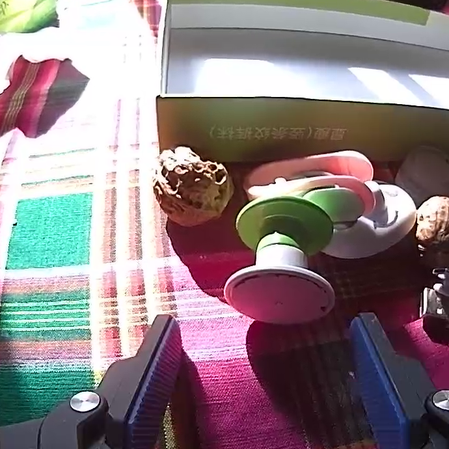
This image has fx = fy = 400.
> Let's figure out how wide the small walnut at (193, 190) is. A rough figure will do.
3 cm
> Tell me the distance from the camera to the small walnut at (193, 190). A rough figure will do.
14 cm
